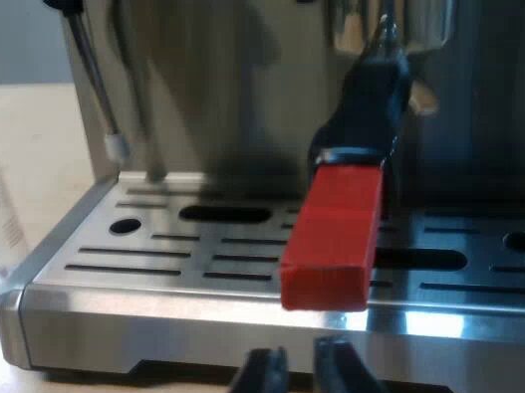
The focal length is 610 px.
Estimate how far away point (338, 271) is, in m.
0.143
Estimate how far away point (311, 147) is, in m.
0.185
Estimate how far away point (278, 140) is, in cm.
36.9
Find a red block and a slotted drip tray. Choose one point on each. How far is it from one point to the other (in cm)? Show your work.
Red block: pixel (326, 266), depth ~ 14.3 cm
Slotted drip tray: pixel (173, 238), depth ~ 34.4 cm
Offset across the image ~ 7.5 cm
Depth offset = 34.4 - 14.3 = 20.1 cm
Straight-line distance = sqrt(offset across the image**2 + depth offset**2) = sqrt(7.5**2 + 20.1**2) = 21.5 cm
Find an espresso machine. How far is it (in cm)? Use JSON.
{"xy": [155, 271], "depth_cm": 32.1}
